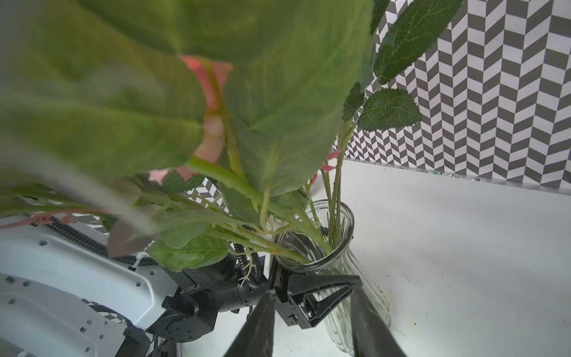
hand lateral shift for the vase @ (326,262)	Right by 3.1 centimetres
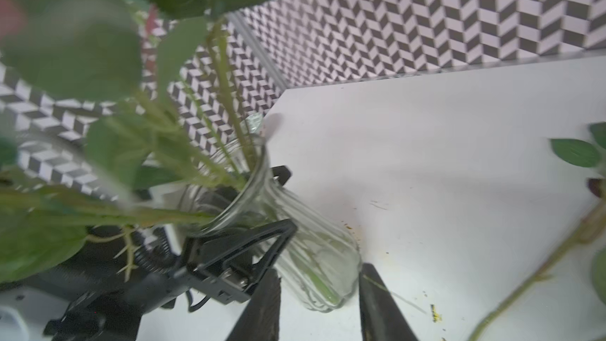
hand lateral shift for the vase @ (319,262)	Right by 2.1 centimetres
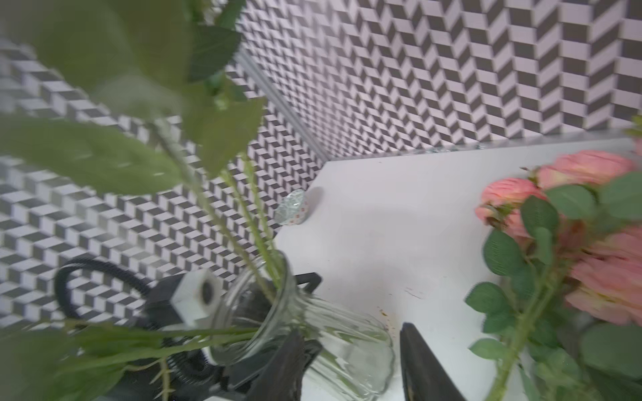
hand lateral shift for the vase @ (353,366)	Right by 2.2 centimetres
